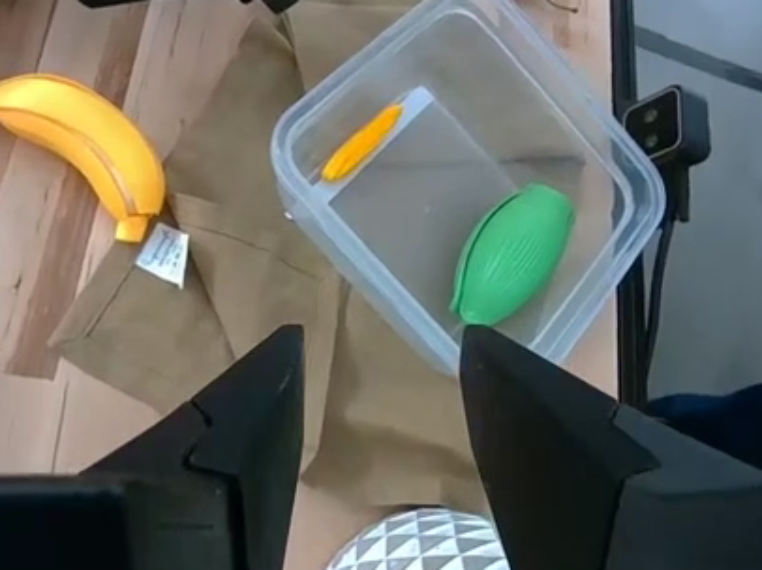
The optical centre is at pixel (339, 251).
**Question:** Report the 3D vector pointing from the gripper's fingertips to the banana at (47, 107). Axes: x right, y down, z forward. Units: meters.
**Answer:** (-0.143, -0.085, 0.167)

